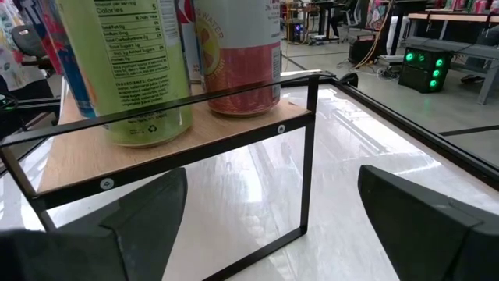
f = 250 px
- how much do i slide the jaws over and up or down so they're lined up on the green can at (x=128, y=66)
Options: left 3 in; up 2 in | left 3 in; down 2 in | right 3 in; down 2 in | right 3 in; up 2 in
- left 3 in; up 2 in
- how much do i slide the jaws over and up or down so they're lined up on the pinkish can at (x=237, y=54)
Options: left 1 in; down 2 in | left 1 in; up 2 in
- left 1 in; up 2 in
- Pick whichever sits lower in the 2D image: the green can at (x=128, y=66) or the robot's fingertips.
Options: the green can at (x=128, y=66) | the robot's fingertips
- the robot's fingertips
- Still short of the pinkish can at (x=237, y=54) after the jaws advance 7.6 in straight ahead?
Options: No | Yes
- No
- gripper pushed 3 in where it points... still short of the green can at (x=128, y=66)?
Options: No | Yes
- No
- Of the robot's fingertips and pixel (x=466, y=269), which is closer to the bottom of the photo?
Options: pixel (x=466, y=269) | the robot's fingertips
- pixel (x=466, y=269)
